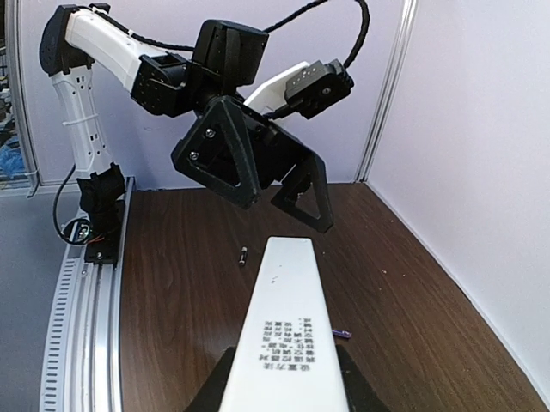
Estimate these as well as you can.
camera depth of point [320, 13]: 619 millimetres
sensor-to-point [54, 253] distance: 459 millimetres
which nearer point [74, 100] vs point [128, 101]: point [74, 100]
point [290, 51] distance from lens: 663 millimetres
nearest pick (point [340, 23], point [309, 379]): point [309, 379]
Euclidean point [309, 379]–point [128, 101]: 709 millimetres
